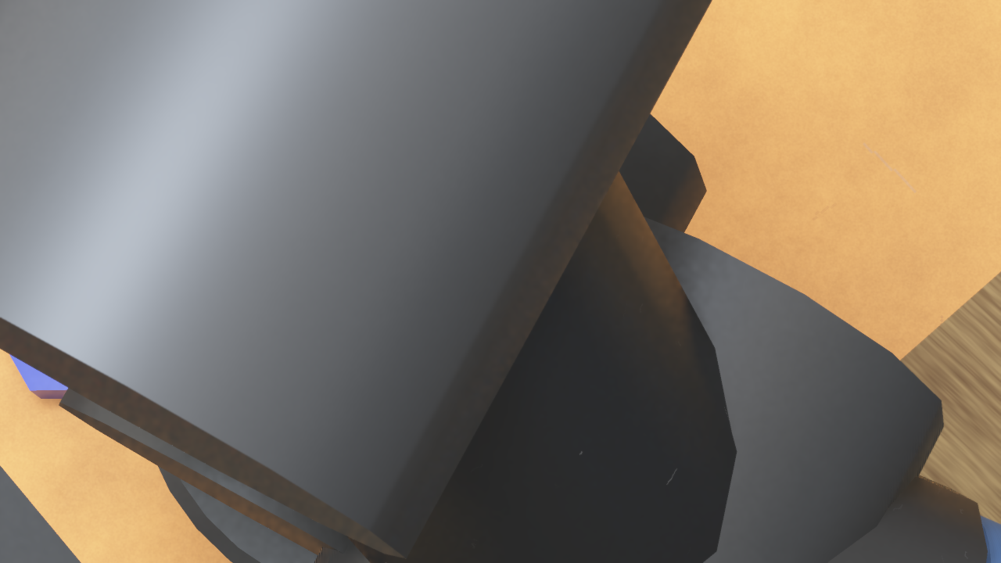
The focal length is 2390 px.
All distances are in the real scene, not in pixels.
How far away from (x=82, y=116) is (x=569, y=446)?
0.399 ft

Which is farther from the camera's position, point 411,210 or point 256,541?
point 256,541

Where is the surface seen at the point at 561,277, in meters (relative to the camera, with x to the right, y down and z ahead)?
(0.010, -0.001, 0.394)

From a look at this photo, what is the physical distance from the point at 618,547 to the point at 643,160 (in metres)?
0.11

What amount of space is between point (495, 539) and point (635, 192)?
0.375 ft

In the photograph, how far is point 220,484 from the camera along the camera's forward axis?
1.599 feet

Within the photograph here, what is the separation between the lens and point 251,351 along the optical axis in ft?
1.09

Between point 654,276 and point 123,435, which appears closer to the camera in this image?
point 654,276

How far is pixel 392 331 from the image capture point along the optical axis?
34.5 cm

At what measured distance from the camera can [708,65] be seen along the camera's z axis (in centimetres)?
67.6

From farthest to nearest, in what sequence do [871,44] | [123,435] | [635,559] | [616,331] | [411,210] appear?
[871,44], [123,435], [635,559], [616,331], [411,210]

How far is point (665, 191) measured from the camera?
526 mm

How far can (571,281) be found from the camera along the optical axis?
0.40m

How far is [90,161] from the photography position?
0.33m

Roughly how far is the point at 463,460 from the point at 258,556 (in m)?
0.22

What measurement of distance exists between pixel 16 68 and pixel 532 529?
0.14 meters

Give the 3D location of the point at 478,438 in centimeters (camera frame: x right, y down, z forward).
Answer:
(-0.4, 2.7, 40.6)

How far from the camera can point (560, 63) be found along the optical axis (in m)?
0.35

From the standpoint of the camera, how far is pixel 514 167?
0.35m

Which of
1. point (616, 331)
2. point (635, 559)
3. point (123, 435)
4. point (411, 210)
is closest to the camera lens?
point (411, 210)

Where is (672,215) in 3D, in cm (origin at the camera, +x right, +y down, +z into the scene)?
(3.8, -1.5, 53.4)

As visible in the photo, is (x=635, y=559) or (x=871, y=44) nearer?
(x=635, y=559)

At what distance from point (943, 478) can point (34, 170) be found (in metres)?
1.29
